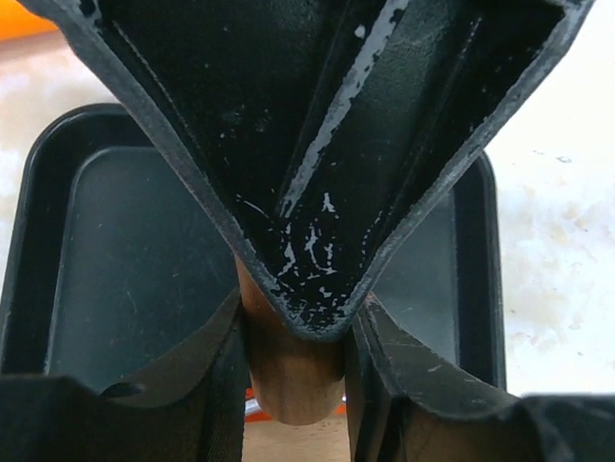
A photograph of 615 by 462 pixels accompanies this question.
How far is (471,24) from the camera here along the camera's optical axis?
73 millimetres

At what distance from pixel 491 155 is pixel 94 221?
22.5cm

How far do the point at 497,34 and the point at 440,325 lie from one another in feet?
0.67

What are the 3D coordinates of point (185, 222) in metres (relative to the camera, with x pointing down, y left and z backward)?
(-0.005, 0.067, -0.265)

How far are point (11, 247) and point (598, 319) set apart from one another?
30.4 cm

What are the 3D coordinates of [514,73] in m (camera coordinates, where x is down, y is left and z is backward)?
(-0.022, -0.029, -0.067)

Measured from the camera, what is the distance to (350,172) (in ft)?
0.28

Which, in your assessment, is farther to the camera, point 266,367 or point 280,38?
point 266,367

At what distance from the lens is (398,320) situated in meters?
0.25

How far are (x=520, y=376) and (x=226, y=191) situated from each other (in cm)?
22.2

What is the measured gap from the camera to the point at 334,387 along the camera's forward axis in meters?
0.13

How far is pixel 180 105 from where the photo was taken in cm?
7.2

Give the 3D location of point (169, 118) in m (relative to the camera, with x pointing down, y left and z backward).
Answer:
(-0.016, 0.020, -0.069)

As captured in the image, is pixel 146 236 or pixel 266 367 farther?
pixel 146 236

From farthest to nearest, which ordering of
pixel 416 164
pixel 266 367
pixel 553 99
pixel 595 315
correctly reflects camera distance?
pixel 553 99, pixel 595 315, pixel 266 367, pixel 416 164

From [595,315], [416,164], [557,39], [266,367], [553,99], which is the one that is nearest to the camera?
[557,39]

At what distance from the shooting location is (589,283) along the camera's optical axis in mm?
259

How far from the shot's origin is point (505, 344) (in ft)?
0.83

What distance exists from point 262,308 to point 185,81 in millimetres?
59

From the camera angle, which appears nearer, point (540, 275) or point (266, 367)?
point (266, 367)

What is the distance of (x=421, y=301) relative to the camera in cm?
25.6

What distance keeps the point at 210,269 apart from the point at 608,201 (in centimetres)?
22.4

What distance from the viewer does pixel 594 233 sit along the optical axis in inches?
10.45
